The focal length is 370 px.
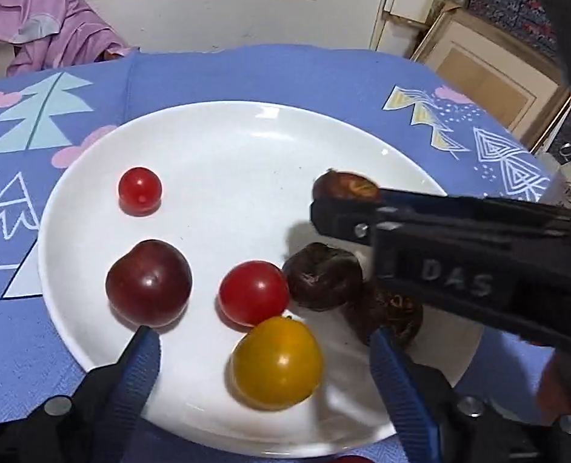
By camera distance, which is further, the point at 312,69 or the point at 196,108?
the point at 312,69

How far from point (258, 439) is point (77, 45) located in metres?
0.859

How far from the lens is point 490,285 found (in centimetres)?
8.2

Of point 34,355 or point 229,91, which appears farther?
point 229,91

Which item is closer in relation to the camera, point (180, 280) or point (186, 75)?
point (180, 280)

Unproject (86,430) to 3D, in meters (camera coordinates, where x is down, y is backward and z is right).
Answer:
(0.043, -0.064, -0.043)

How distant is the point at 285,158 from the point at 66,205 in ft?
0.543

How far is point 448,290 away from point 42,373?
0.178 meters

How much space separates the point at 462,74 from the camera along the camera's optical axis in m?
1.173

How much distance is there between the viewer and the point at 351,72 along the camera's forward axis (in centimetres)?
45.8

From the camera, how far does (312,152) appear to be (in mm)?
290

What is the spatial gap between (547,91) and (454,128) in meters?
0.844

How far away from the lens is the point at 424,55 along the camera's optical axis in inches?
51.77

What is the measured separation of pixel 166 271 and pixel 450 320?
0.151m

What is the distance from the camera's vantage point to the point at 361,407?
156 millimetres

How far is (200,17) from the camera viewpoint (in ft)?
3.519

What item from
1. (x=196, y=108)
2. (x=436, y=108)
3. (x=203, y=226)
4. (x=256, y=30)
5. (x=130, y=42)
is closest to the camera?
(x=203, y=226)

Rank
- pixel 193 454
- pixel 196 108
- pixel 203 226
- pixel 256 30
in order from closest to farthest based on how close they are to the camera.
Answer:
pixel 193 454 < pixel 203 226 < pixel 196 108 < pixel 256 30

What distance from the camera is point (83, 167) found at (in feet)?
0.658

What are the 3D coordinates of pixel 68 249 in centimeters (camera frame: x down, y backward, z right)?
(0.9, -16.7, -11.0)

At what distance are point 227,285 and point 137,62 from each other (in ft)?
1.064

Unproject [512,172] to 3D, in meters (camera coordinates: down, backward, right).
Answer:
(-0.071, -0.382, 0.271)

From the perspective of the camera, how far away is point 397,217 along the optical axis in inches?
4.86
